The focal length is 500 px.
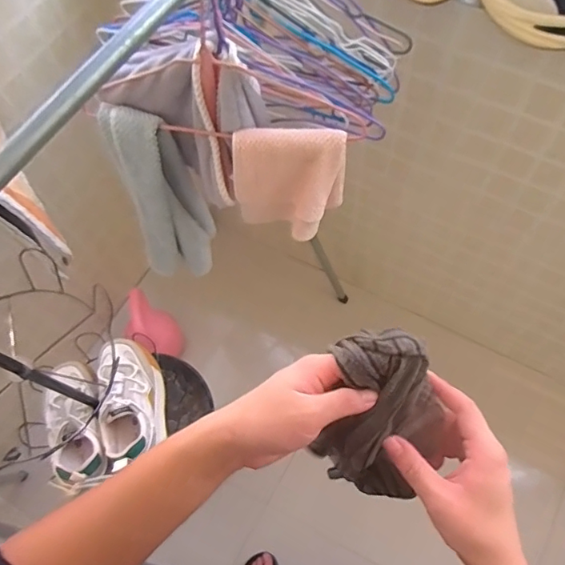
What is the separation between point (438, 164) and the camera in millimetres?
1138

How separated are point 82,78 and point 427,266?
111.2 cm

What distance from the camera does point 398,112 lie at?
106.4 cm

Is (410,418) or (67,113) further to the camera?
(67,113)

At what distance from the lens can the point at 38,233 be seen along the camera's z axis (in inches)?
35.34

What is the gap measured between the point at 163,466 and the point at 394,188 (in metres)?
1.037

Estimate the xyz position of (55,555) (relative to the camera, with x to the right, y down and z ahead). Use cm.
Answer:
(-16.5, 20.1, 35.5)

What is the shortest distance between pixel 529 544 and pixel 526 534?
0.032 m

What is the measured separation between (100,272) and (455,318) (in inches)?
44.73

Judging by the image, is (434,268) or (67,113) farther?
(434,268)

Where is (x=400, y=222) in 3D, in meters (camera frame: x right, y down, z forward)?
(0.326, -0.155, 1.360)

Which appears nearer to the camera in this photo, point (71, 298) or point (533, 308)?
point (71, 298)

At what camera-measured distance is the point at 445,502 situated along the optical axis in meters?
0.352

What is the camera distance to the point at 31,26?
1160mm

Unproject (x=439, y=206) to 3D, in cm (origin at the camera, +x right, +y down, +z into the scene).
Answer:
(39.5, -18.1, 123.9)

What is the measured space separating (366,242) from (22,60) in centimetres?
91.8

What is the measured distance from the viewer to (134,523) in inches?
14.53

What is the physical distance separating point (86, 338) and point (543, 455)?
1376mm

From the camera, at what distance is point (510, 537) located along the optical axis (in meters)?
0.333

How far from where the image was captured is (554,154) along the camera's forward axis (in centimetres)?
96.5

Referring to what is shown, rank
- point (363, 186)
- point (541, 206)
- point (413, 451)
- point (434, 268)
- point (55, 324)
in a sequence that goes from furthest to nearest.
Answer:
point (434, 268), point (363, 186), point (541, 206), point (55, 324), point (413, 451)

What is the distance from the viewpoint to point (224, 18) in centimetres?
71.3

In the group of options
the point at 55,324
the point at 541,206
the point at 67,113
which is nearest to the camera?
the point at 67,113
